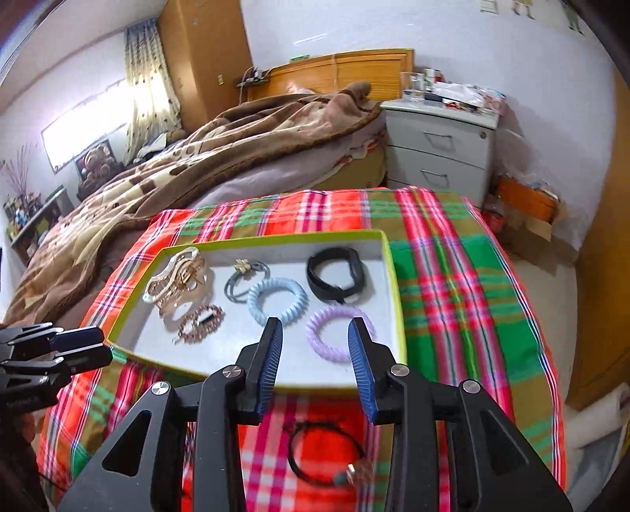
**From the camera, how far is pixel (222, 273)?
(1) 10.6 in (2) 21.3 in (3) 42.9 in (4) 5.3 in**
(1) 10.6 in

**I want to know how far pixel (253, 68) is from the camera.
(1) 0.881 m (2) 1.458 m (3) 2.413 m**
(2) 1.458 m

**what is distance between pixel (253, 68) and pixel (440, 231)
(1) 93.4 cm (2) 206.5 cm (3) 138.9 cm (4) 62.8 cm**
(2) 206.5 cm

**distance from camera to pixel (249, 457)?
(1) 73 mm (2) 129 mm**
(2) 129 mm

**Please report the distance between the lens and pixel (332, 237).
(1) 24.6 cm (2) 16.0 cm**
(1) 24.6 cm

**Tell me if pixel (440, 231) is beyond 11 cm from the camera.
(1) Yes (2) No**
(1) Yes

